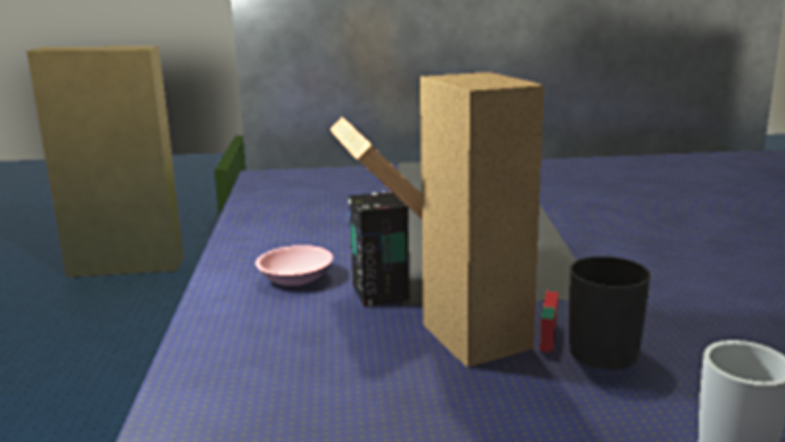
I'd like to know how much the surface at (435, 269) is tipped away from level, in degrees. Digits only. 90
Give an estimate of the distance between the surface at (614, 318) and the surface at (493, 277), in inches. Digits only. 4.5
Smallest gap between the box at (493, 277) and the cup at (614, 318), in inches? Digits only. 1.2
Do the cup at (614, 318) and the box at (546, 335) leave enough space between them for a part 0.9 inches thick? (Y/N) N
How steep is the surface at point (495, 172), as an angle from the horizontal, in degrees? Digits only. 90
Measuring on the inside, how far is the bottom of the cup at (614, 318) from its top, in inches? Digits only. 3.1
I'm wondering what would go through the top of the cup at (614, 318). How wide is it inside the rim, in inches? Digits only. 2.8
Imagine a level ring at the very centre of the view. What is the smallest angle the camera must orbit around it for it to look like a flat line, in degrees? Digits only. 19
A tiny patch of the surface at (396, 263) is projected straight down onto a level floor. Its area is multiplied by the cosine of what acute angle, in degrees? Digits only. 90
